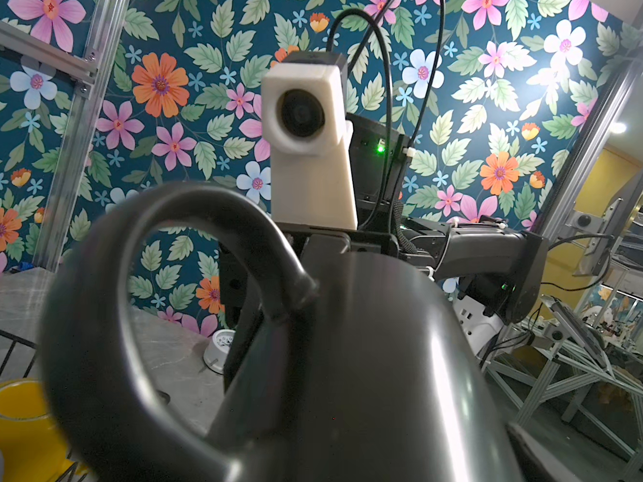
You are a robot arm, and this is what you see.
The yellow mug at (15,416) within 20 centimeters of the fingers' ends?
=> Nope.
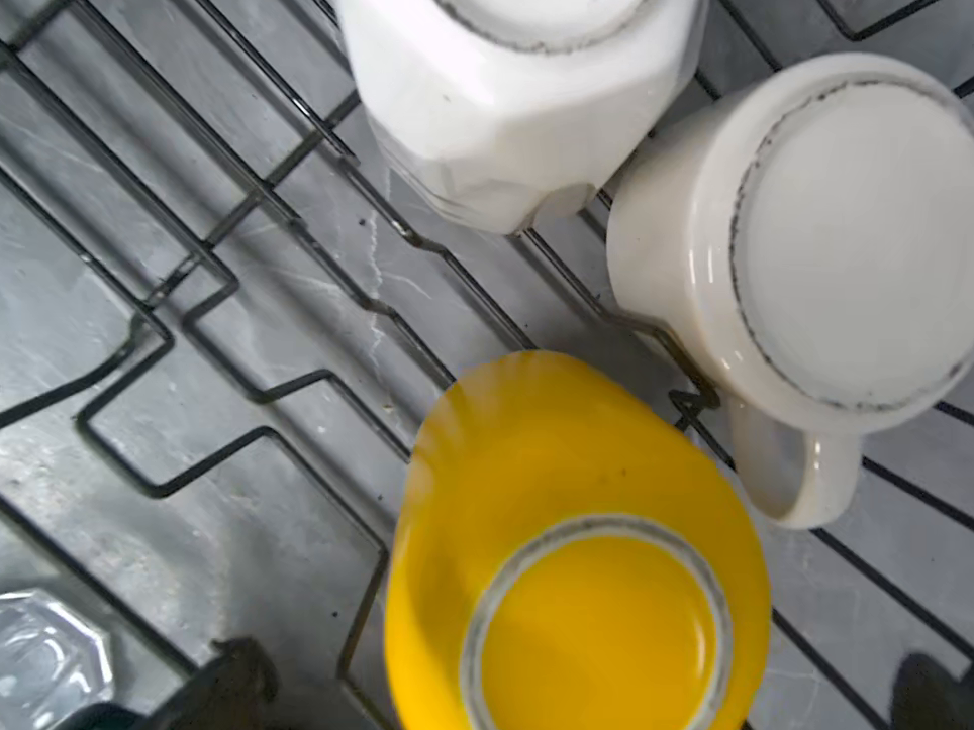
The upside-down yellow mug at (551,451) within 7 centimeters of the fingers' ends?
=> Yep.
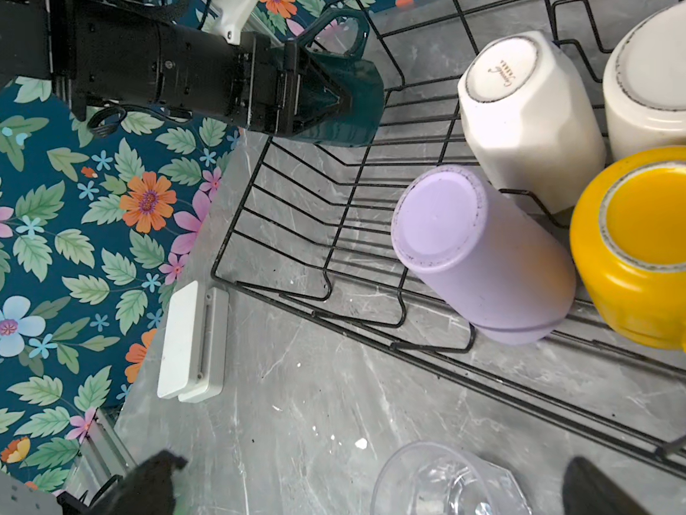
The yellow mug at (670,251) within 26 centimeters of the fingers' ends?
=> Yep.
